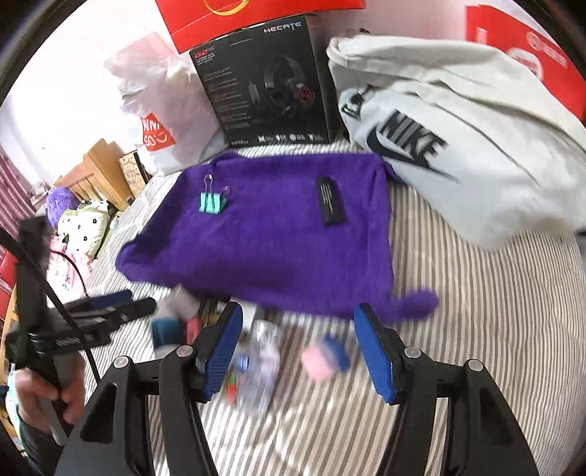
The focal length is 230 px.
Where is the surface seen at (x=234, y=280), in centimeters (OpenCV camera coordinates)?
(-6.6, 4.8, 24.7)

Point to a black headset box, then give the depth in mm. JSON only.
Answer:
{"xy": [268, 85], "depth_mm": 306}

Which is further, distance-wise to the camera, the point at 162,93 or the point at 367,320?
the point at 162,93

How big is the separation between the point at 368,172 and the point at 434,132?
0.329 ft

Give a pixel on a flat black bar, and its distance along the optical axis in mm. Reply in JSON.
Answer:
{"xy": [331, 205], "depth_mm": 265}

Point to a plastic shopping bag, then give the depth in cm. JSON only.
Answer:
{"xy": [164, 118], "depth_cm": 31.3}

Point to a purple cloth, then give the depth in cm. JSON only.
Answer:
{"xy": [272, 232], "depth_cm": 27.4}

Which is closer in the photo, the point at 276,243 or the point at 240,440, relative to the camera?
the point at 240,440

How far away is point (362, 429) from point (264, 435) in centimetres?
8.7

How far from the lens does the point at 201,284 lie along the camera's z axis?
0.213 meters

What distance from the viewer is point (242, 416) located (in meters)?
0.159

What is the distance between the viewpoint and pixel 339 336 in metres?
0.190

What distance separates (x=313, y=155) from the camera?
11.79 inches

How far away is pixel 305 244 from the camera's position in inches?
9.98

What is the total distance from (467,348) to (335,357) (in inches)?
5.09

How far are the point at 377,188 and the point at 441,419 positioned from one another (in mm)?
249

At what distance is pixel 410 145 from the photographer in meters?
0.218

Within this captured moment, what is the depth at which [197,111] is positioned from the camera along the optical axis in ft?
1.173

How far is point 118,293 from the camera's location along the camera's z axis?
164 mm

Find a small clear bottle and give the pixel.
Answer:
(262,363)

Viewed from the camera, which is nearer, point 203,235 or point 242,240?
point 242,240

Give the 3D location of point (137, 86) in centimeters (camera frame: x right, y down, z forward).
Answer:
(-25.9, -25.7, 24.9)
